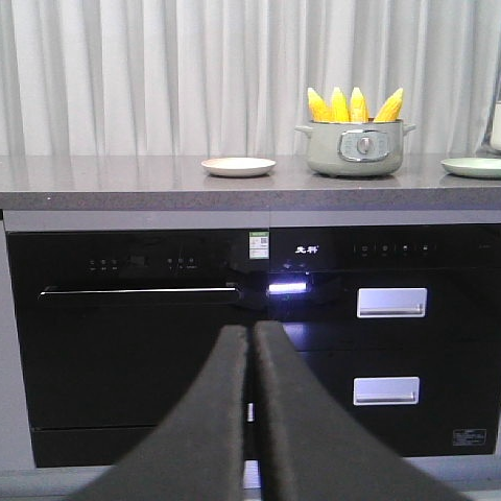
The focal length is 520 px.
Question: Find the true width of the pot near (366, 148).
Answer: Something like 12 cm.

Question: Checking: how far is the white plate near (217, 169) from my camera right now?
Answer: It's 127 cm away.

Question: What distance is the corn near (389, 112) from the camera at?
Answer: Roughly 130 cm from the viewpoint.

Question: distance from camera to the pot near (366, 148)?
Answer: Roughly 120 cm from the viewpoint.

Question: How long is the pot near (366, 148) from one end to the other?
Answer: I make the pot near (366, 148) about 23 cm.

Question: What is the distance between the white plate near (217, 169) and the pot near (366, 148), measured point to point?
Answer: I get 36 cm.

